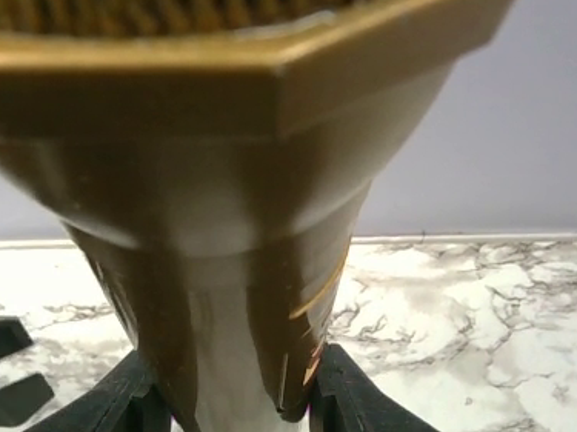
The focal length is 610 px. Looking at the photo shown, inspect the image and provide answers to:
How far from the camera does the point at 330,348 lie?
0.436 feet

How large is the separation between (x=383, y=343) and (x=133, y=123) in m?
0.523

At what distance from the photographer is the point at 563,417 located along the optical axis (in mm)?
495

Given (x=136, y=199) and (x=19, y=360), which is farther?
(x=19, y=360)

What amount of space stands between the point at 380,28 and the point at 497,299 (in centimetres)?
56.2

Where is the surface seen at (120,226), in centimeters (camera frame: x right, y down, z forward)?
(-1.7, 0.1, 6.0)

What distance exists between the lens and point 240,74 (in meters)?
0.046

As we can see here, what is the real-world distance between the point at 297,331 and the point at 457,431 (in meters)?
0.457

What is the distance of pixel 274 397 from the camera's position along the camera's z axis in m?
0.107

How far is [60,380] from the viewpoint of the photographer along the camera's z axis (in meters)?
0.538

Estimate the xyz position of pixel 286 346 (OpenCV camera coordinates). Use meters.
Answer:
(0.000, 0.020, 0.091)

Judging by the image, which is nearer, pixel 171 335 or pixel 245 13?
pixel 245 13

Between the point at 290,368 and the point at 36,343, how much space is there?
53.3 cm

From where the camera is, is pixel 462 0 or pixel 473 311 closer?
pixel 462 0

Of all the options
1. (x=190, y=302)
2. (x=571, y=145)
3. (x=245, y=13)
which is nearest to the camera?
(x=245, y=13)

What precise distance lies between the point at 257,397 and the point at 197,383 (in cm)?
1.2

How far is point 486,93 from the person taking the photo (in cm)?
48.7

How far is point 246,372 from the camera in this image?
0.310ft

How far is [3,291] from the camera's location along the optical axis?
604 millimetres

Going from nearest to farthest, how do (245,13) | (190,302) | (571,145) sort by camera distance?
1. (245,13)
2. (190,302)
3. (571,145)

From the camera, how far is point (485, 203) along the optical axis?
59.2cm

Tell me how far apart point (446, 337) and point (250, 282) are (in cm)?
50.9

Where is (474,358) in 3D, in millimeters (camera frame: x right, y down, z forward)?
(165, 128, 533)
